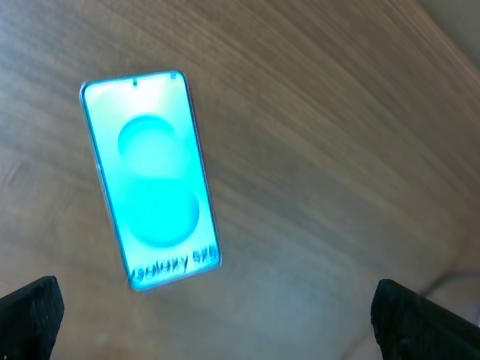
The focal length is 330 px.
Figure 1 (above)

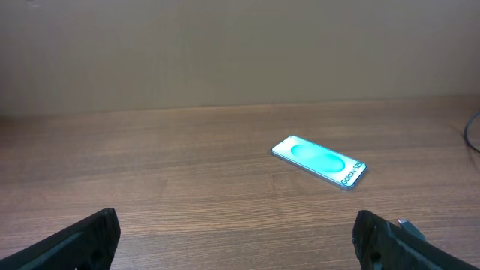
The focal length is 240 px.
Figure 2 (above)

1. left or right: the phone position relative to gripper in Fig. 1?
Left.
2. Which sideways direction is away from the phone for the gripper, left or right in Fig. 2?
Left.
